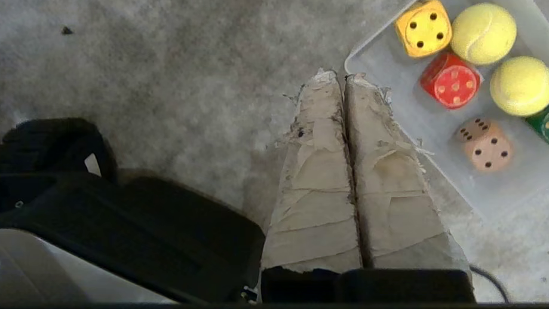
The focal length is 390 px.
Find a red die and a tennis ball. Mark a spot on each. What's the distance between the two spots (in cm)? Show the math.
Red die: pixel (448, 79), depth: about 40.2 cm
Tennis ball: pixel (483, 39), depth: about 38.0 cm
Difference across the image: about 4.6 cm
Depth difference = 40.2 - 38.0 = 2.2 cm
Straight-line distance = sqrt(difference across the image^2 + depth difference^2) = sqrt(4.6^2 + 2.2^2) = 5.1 cm
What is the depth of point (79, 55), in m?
0.46
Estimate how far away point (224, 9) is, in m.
0.44
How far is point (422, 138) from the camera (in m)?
0.48
